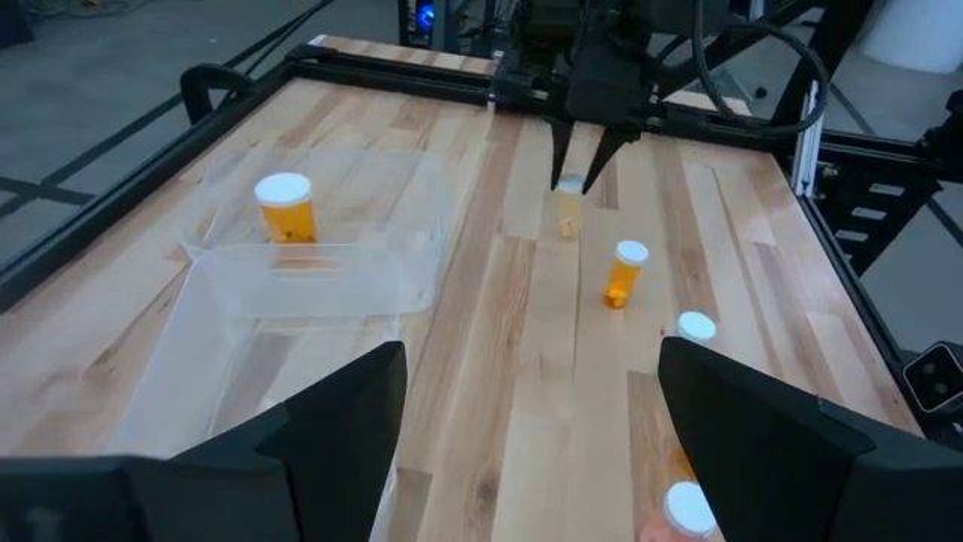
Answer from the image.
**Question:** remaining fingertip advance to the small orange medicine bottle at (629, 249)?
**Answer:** About 306 millimetres.

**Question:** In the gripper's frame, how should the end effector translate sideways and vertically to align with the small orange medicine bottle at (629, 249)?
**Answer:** Right: 112 millimetres, then down: 66 millimetres.

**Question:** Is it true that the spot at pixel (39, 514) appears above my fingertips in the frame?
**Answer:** No.

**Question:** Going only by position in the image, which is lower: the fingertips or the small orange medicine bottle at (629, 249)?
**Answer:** The fingertips.

